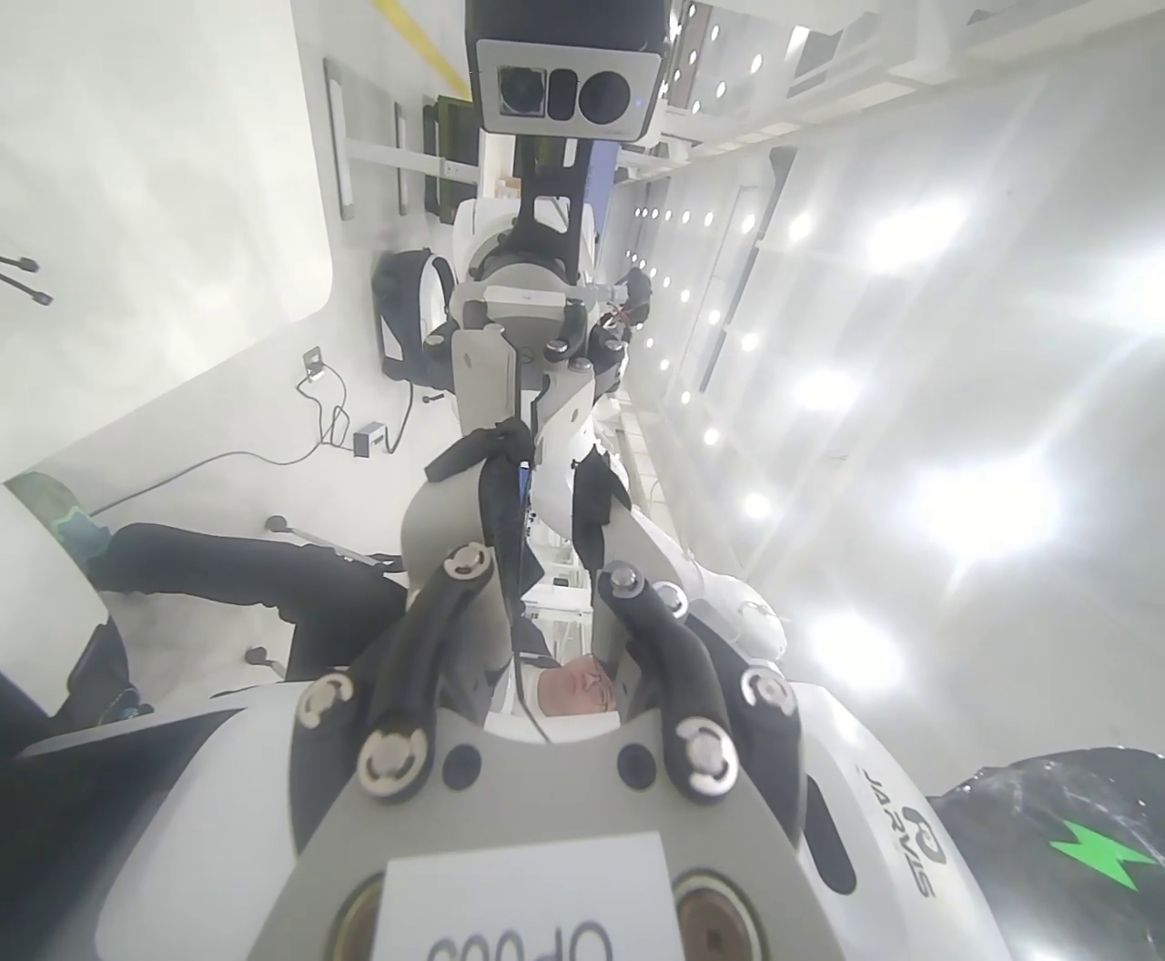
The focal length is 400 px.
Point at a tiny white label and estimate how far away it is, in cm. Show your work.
Location: (596, 899)
Opposite edges: (383, 896), (672, 896)
Size in pixels = 672 − 383 = 289 px
Real size ≈ 3.3 cm
Depth = focal length × real size ÷ size in pixels = 400 × 3.3 ÷ 289 = 4.6 cm
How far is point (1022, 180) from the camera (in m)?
3.125
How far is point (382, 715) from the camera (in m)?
0.065
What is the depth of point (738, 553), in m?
5.084
